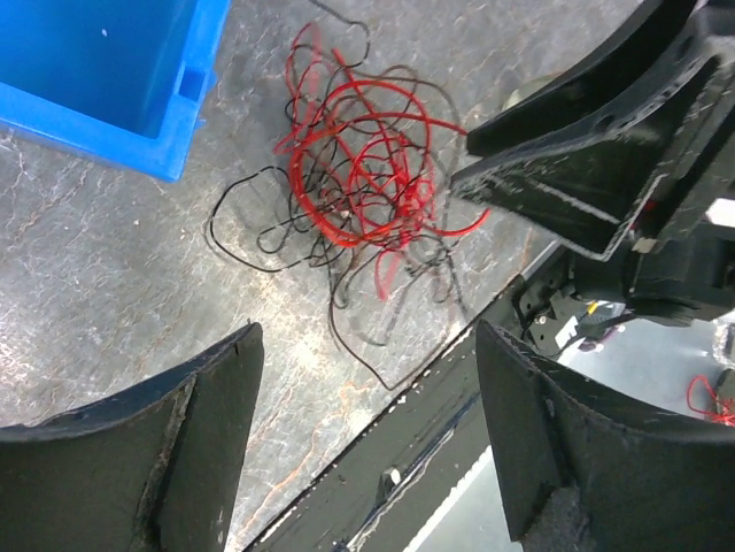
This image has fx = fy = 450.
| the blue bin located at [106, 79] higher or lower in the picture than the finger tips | higher |
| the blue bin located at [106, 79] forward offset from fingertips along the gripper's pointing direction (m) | 0.15 |
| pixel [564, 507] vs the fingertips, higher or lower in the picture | lower |
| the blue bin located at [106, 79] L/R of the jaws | left |
